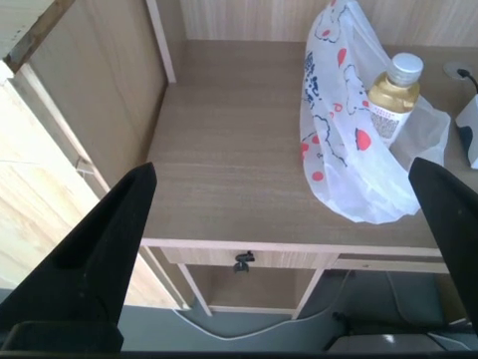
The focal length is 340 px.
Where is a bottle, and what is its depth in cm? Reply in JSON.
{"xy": [393, 94], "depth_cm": 43.2}
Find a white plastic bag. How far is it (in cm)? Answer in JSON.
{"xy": [356, 171], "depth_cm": 45.3}
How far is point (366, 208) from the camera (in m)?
0.46
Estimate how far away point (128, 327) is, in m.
1.08
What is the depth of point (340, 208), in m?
0.46
